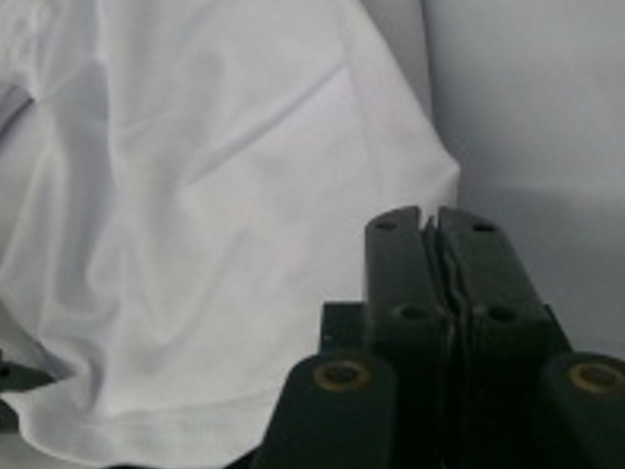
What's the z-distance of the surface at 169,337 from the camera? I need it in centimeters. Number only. 18.9
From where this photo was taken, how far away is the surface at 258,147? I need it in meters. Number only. 0.183
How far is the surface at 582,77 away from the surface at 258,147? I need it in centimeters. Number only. 8.7
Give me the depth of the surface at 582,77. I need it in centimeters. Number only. 12.6
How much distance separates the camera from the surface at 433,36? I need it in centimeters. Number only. 15.1
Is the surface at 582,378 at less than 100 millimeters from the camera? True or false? true
